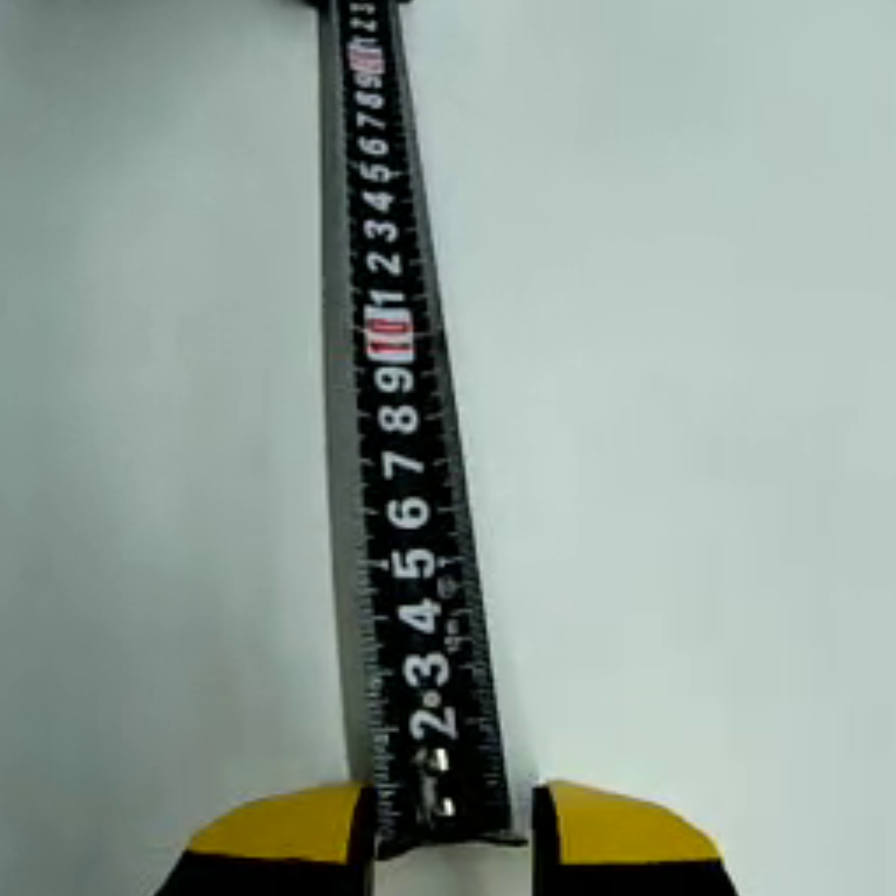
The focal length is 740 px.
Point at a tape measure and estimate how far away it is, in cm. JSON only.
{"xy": [411, 579], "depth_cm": 13.9}
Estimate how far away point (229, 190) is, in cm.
18.8
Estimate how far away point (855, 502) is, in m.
0.160
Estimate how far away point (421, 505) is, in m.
0.147
